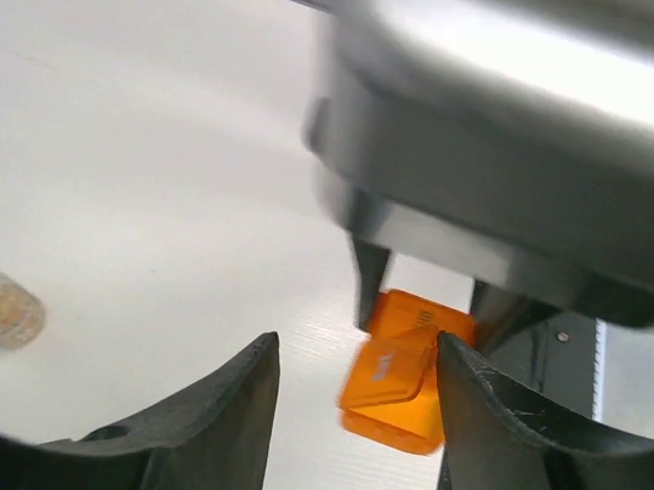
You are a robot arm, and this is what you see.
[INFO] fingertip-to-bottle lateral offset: left by 27.9 cm
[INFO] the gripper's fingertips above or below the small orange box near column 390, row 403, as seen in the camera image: above
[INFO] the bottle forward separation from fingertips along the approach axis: 13.8 cm
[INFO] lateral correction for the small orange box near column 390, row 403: right
